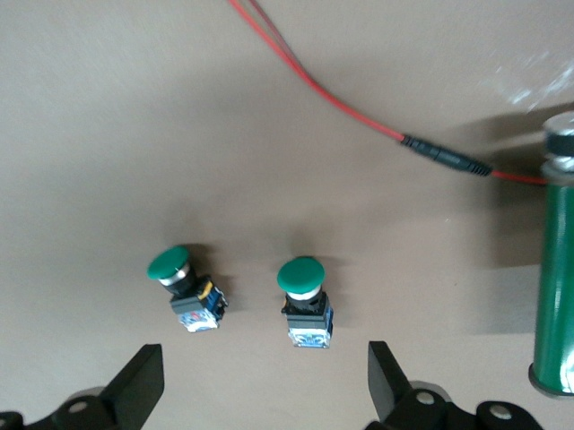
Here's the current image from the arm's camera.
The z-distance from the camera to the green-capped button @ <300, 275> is 27.4 cm.
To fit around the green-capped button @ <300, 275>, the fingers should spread 3.7 cm.
